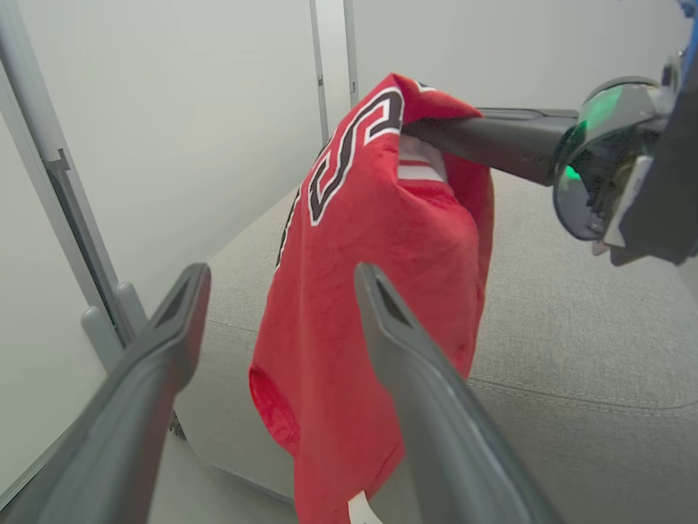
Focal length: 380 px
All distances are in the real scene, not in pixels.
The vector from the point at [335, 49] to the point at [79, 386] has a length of 138.5 cm.
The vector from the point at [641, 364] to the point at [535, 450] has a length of 10.0 cm.
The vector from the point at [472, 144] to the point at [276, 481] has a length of 42.1 cm.
